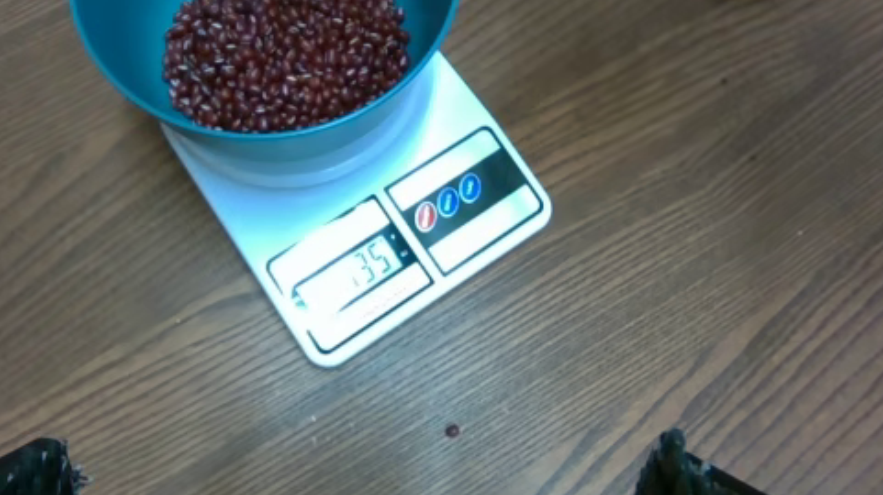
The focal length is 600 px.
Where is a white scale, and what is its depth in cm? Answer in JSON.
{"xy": [366, 231], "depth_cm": 30.8}
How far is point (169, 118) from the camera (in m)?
0.232
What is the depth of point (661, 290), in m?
0.321
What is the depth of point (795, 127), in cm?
34.8
